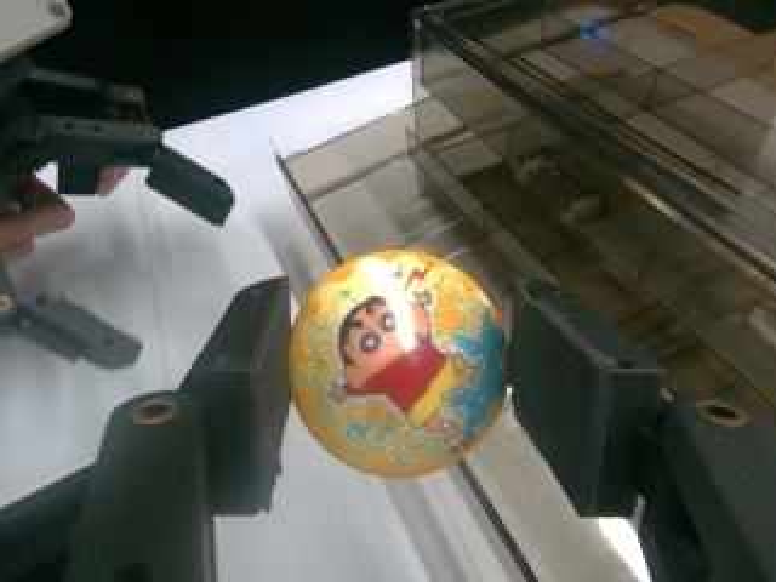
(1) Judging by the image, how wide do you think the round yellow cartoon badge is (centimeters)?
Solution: 3.7cm.
